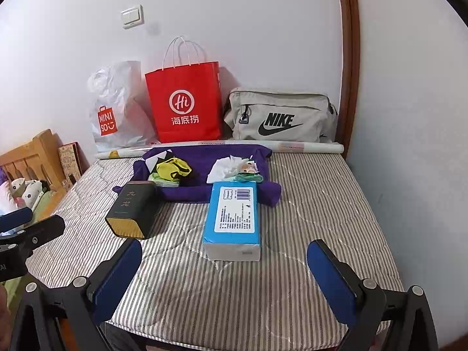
(1) I'd like to know the width of the blue box @ (230,238).
A) 7 in
B) 15 in
C) 30 in
D) 3 in
Solution: D)
(2) Which is at less depth: the blue box @ (230,238) or the cloth @ (194,190)?
A) the blue box
B) the cloth
Solution: A)
